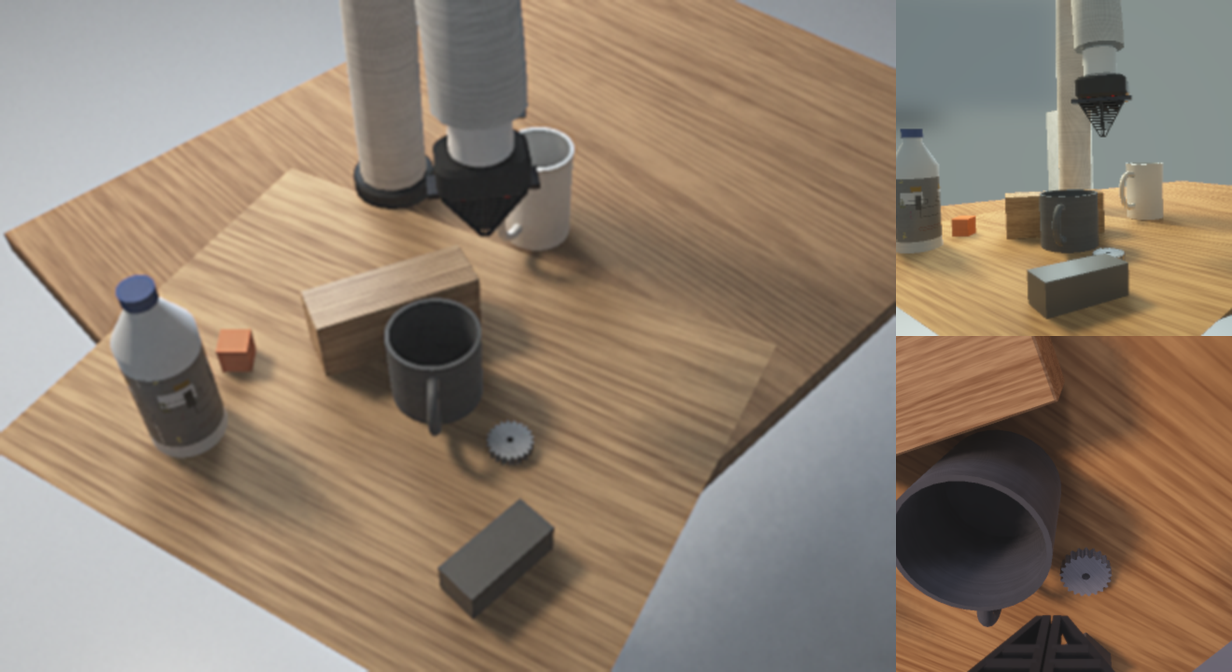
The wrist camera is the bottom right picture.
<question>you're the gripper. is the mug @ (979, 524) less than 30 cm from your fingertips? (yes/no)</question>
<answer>yes</answer>
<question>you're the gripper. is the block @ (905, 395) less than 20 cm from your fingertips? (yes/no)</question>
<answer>yes</answer>
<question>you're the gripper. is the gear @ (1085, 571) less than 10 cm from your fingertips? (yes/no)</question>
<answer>no</answer>
